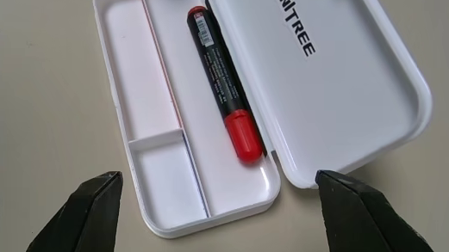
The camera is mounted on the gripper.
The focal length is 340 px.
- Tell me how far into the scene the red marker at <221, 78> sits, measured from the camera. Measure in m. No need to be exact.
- 0.23 m
